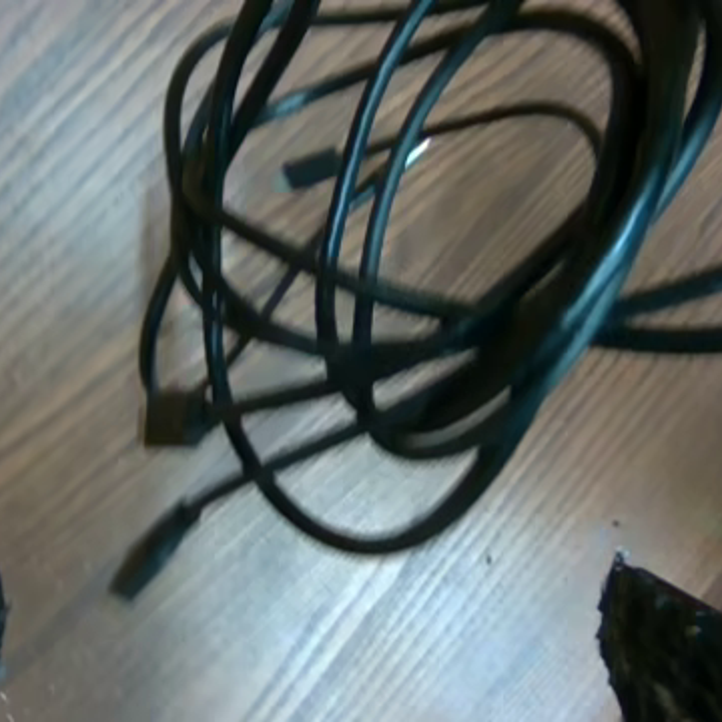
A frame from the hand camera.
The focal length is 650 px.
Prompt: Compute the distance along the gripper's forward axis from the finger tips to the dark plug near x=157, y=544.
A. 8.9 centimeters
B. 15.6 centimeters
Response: B. 15.6 centimeters

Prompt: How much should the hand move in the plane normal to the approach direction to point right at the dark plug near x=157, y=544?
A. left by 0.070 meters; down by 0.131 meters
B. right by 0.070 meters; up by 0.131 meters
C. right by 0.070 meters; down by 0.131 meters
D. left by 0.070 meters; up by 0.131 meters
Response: A. left by 0.070 meters; down by 0.131 meters

